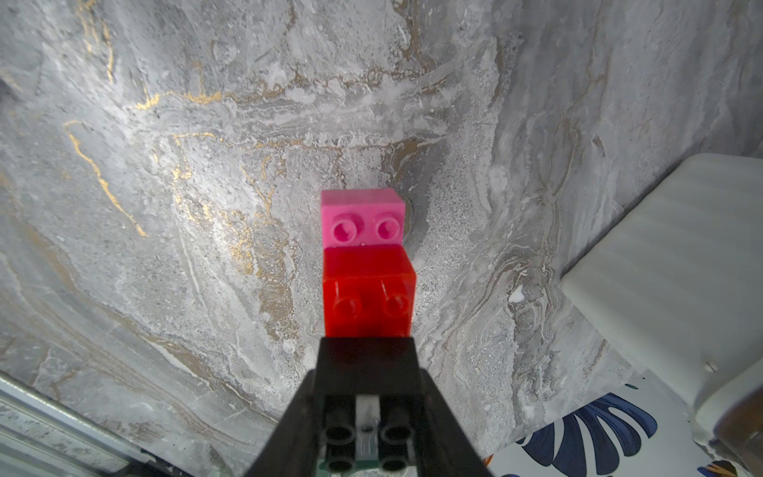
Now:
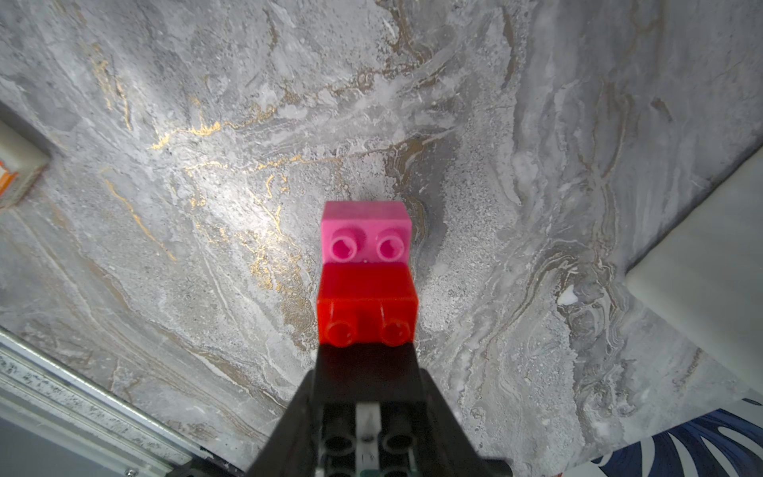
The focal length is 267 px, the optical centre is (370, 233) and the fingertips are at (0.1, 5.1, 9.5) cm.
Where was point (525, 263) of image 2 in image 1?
[488, 263]
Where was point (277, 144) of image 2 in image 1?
[280, 124]
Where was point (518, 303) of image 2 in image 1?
[478, 299]
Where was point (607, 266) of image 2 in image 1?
[548, 271]
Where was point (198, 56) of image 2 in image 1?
[208, 19]
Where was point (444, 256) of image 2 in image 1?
[423, 252]
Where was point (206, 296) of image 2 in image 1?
[175, 278]
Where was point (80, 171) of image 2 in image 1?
[37, 120]
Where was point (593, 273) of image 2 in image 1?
[538, 276]
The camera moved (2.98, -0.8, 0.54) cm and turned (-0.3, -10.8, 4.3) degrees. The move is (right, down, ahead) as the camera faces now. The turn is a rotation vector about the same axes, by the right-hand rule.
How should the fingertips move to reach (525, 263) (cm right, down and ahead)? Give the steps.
Same point in image 1: (488, 263)
Lens distortion: small
Corrected for the turn = (488, 263) rotated by (0.3, 10.8, -4.3) degrees = (557, 253)
Disparity in x = 557 − 525 = 32 px
Pixels from centre = 557 − 370 = 187 px
Depth = (focal length × move right − pixels from centre × move ahead) / disparity = (267 × 2.98 − 187 × 0.54) / 32 = (795.66 − 100.98) / 32 = 694.68 / 32 = 21.7 cm
Right of the camera ≈ 12.7 cm
Down from the camera ≈ 2.2 cm
From the fingertips = (right, down, depth) − fingertips = (12.7, 2.2, 21.7) − (0.1, 5.1, 9.5) = (12.6, -2.9, 12.2) cm
If I closed now, would that point be between the fingertips? no
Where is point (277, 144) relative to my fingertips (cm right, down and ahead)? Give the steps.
Same point in image 1: (280, 124)
Lens distortion: small
Corrected for the turn = (280, 124) rotated by (0.3, 10.8, -4.3) degrees = (326, 132)
Disparity in x = 326 − 277 = 49 px
Pixels from centre = 326 − 370 = -44 px
Depth = (focal length × move right − pixels from centre × move ahead) / disparity = (267 × 2.98 − (-44) × 0.54) / 49 = (795.66 − (-23.76)) / 49 = 819.42 / 49 = 16.7 cm
Right of the camera ≈ -5.8 cm
Down from the camera ≈ -5.2 cm
From the fingertips = (right, down, depth) − fingertips = (-5.8, -5.2, 16.7) − (0.1, 5.1, 9.5) = (-5.9, -10.3, 7.2) cm
If I closed now, would that point be between the fingertips? no
